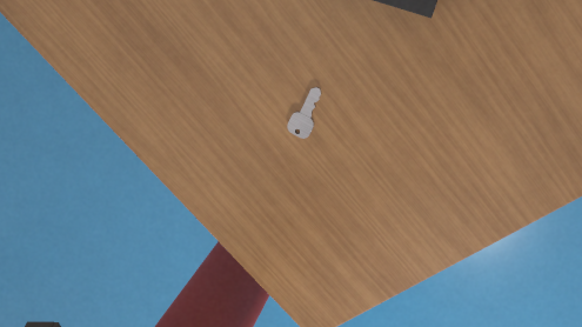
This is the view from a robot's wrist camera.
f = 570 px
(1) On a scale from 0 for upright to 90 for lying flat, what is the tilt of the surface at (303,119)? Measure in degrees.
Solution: 88 degrees.
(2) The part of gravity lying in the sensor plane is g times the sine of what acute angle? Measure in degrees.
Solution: 30 degrees.
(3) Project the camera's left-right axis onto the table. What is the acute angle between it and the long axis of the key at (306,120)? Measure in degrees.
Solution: 66 degrees.
